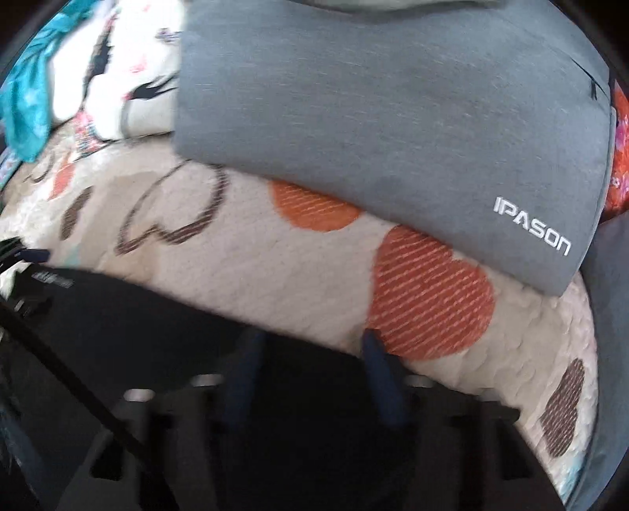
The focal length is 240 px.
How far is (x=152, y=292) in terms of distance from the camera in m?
0.127

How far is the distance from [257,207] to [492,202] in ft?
0.476

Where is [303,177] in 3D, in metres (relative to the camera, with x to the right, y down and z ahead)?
(-0.005, -0.061, 0.149)

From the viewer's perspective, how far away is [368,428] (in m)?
0.086

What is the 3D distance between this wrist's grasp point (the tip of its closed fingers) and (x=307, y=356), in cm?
2.3

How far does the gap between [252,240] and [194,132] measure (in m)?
0.122

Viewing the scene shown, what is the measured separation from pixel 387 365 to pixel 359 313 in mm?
36

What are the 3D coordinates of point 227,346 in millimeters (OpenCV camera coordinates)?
(-42, 37, 111)

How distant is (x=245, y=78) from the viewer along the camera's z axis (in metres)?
0.125

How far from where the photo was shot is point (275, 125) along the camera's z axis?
13.7cm

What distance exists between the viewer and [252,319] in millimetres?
118

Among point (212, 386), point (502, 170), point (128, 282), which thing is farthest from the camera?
point (128, 282)

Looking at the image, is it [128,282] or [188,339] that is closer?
[188,339]

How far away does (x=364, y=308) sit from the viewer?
4.60 inches

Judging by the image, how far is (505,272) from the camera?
11.7cm

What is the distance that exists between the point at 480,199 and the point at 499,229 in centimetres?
2.2

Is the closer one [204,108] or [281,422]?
[281,422]

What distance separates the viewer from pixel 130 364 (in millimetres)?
103

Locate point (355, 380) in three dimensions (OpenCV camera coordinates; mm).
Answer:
(20, 49, 100)

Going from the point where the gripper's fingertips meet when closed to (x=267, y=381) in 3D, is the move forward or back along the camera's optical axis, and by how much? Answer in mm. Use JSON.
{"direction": "back", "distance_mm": 28}

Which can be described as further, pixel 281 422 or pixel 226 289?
pixel 226 289

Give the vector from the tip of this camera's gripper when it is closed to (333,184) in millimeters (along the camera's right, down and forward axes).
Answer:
(13, -90, 14)

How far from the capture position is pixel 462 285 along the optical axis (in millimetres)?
117

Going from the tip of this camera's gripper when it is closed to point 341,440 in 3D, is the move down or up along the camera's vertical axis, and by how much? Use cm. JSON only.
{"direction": "down", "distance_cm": 3.4}

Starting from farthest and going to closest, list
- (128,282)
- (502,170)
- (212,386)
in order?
(128,282) > (502,170) > (212,386)

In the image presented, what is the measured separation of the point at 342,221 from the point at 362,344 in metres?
0.072
